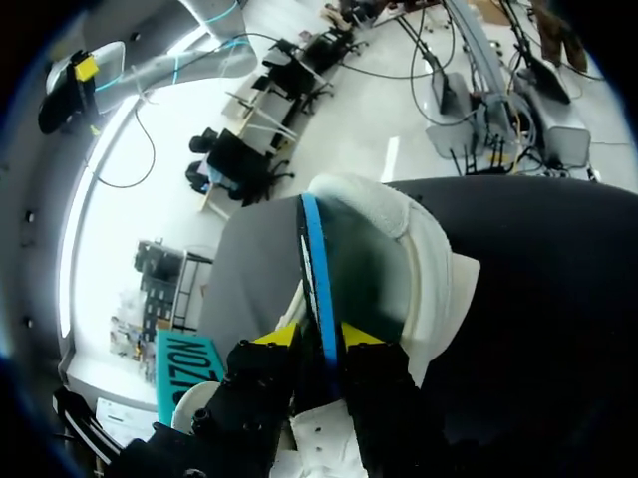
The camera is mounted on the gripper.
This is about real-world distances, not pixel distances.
distance the spot at pixel column 256, row 320 to the spot at pixel column 158, row 231: 8.9 feet
depth to the spot at pixel column 158, row 231: 7.0 feet
lens-to-spot at pixel column 215, row 100 distance: 7.8 feet
deeper of the spot at pixel column 438, row 284 and the spot at pixel column 163, row 200: the spot at pixel column 163, row 200
depth to the spot at pixel column 353, row 108: 6.1 feet
the spot at pixel column 291, row 91 distance from lens: 7.4 feet
distance camera to the spot at pixel column 256, row 320: 1.1 feet
the spot at pixel column 353, row 108 to the spot at pixel column 163, row 200 dist: 8.4 feet
